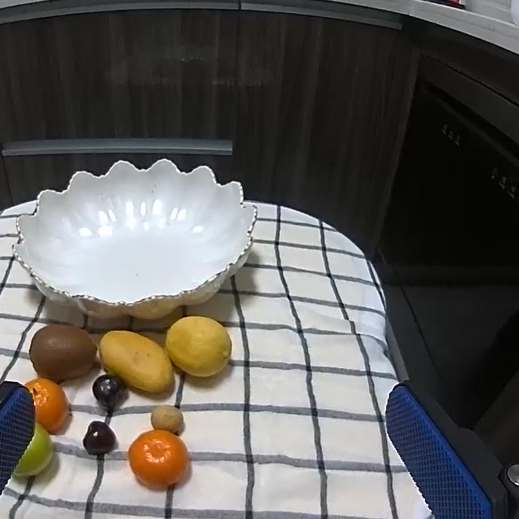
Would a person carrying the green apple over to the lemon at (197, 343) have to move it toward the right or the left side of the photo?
right
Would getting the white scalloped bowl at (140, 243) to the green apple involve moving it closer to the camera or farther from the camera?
closer
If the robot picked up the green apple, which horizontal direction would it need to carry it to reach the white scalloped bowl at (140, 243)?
right
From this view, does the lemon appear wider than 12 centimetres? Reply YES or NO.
NO
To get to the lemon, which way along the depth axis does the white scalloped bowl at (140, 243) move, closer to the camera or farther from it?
closer
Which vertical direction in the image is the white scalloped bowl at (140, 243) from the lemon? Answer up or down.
up
